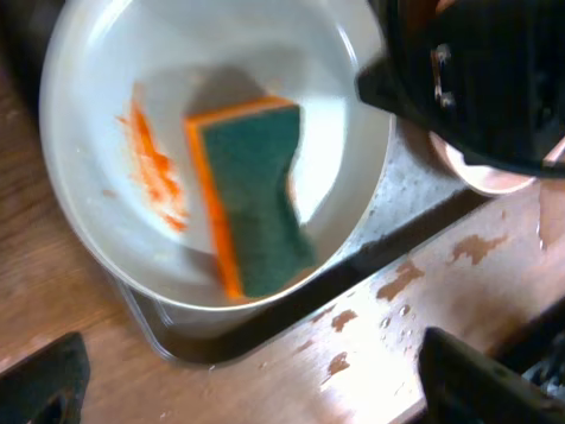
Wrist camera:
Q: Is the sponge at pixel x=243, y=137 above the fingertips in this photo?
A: yes
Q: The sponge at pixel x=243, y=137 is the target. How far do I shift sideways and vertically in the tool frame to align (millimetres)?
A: left 6, up 23
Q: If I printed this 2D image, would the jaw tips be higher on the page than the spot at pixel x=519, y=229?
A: no
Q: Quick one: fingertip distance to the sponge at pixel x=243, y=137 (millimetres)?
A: 119
